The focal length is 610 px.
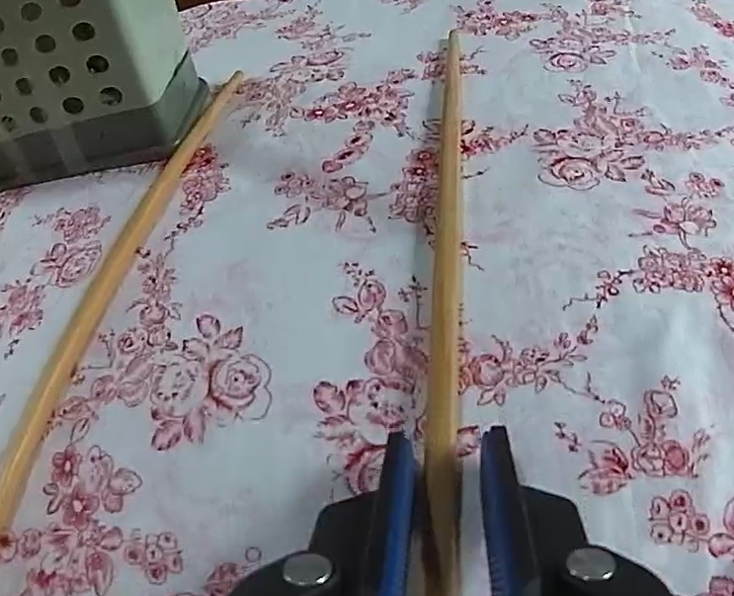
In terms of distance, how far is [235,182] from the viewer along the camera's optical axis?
0.668 ft

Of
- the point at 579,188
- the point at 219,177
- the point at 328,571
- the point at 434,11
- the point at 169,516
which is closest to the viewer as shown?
the point at 328,571

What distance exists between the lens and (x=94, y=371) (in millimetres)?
158

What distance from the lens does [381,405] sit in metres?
0.139

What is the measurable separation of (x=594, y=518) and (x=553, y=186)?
0.348 ft

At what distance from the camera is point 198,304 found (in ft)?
0.552

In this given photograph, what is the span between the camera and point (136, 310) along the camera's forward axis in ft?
0.559

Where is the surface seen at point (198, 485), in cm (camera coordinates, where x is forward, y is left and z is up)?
(13.2, 4.0, -4.3)

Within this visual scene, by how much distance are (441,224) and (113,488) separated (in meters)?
0.114

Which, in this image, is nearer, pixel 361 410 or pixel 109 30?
pixel 361 410

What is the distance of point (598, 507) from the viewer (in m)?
0.114

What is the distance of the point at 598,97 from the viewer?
0.212 meters

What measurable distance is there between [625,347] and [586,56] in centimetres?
15.4

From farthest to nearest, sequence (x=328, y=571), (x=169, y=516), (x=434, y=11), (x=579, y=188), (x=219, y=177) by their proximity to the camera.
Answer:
(x=434, y=11), (x=219, y=177), (x=579, y=188), (x=169, y=516), (x=328, y=571)

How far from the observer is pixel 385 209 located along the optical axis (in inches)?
7.21

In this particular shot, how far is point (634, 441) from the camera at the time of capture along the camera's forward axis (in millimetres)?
122

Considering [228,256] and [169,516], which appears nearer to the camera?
[169,516]

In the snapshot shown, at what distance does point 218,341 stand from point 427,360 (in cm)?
5.6

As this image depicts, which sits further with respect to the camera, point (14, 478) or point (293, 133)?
point (293, 133)

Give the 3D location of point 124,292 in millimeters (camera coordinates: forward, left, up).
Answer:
(176, 75, 2)

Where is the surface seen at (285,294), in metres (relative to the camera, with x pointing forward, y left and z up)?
(0.166, 0.023, 0.001)

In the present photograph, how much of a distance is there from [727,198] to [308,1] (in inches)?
9.37

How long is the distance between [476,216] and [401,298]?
0.037 m
